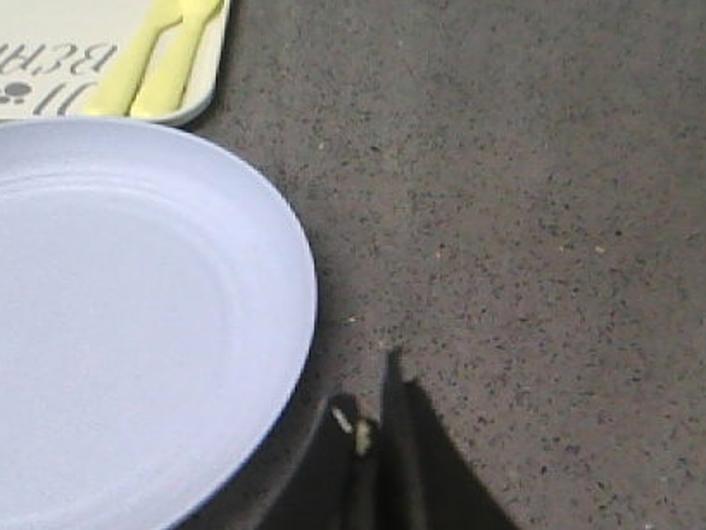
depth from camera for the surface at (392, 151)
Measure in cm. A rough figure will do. The camera is 43 cm from the surface at (392, 151).
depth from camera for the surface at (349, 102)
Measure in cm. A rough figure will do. The camera is 45 cm from the surface at (349, 102).
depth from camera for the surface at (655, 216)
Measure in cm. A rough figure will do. The camera is 40 cm from the surface at (655, 216).
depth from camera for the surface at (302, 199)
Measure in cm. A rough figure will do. The camera is 40 cm from the surface at (302, 199).
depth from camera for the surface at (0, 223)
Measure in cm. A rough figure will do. The camera is 39 cm from the surface at (0, 223).
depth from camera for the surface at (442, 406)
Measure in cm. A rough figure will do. The camera is 33 cm from the surface at (442, 406).
